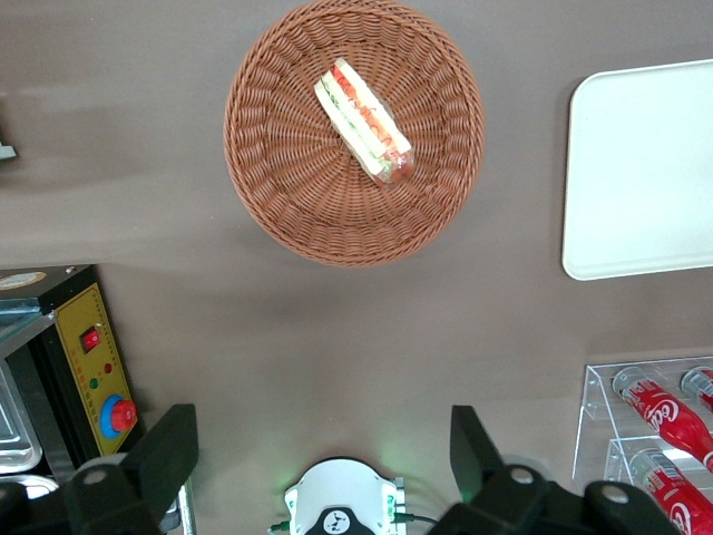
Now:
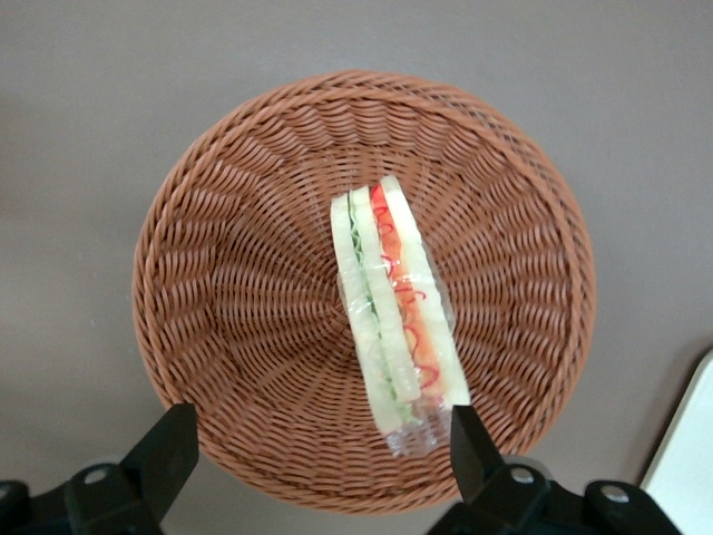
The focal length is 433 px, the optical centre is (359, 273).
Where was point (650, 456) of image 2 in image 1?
[564, 175]
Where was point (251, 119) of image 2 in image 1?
[255, 56]
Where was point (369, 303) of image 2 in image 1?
[349, 124]
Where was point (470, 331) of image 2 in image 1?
[420, 134]
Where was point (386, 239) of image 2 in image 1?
[347, 91]
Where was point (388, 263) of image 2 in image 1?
[352, 102]
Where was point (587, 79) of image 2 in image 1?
out of view
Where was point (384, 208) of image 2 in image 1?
[342, 77]
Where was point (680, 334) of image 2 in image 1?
[553, 89]
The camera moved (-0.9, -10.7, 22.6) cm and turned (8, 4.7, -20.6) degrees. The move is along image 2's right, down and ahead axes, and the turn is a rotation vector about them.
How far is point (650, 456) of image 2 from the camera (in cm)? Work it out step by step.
Match in image 1: (564, 175)
Lens distortion: small
Corrected for the turn = (564, 175) rotated by (-8, -4.7, 20.6) degrees = (531, 306)
Disparity in y = 306 - 456 = -150 px
Pixels from centre = 306 - 273 = 33 px
Depth = (focal length * move down - pixels from centre * move ahead) / disparity = (433 * (-10.7) - 33 * 22.6) / (-150) = (-4633.1 - 745.8) / (-150) = -5378.9 / (-150) = 35.9 cm
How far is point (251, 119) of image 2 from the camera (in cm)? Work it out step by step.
Match in image 1: (255, 56)
Lens distortion: small
Corrected for the turn = (255, 56) rotated by (-8, -4.7, 20.6) degrees = (295, 96)
Disparity in x = 295 - 251 = 44 px
Pixels from centre = 295 - 359 = -64 px
Depth = (focal length * move right - pixels from centre * move ahead) / disparity = (433 * (-0.9) - (-64) * 22.6) / 44 = (-389.7 - (-1446.4)) / 44 = 1056.7 / 44 = 24.0 cm
